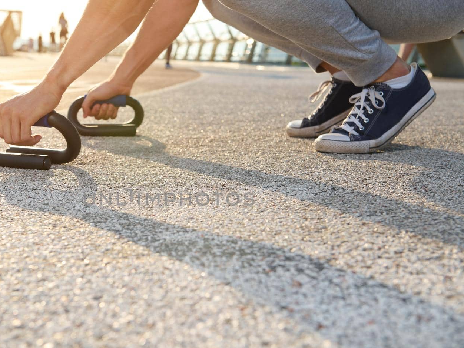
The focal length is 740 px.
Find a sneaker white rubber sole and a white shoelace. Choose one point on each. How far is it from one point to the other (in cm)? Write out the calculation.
Sneaker white rubber sole: at (379, 141), depth ≈ 155.8 cm
White shoelace: at (362, 108), depth ≈ 158.0 cm
Difference across the image ≈ 7.9 cm
Depth difference = 158.0 - 155.8 = 2.2 cm
Total distance = √(difference across the image² + depth difference²) = √(7.9² + 2.2²) = 8.2 cm
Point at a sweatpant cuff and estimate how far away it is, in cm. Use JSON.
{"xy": [372, 66], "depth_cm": 154.8}
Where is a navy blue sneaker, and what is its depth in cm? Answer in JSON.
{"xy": [378, 116], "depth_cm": 156.5}
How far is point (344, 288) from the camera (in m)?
0.965
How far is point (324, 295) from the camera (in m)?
0.953
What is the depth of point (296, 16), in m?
1.449
